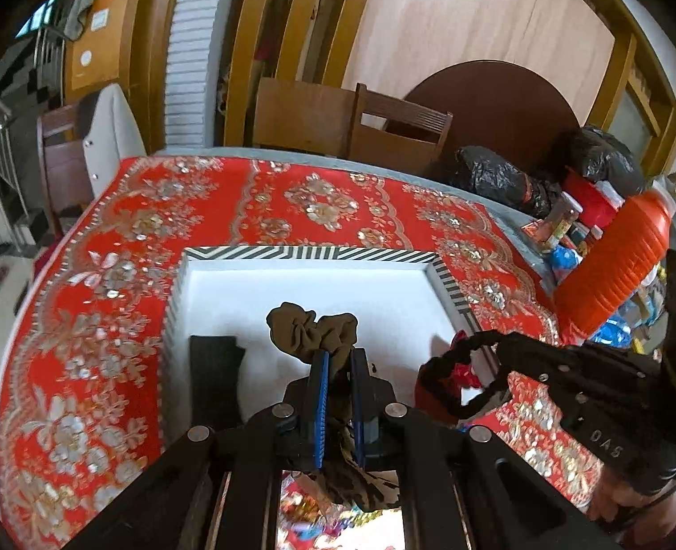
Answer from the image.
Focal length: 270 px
In this image, the depth of the brown scrunchie located at <313, 330> is roughly 5.2in.
Relative to the camera, the white striped-rim tray located at <304, 254> sits at a depth of 12.5in.
The image puts point <145, 350> at a depth of 8.4in.
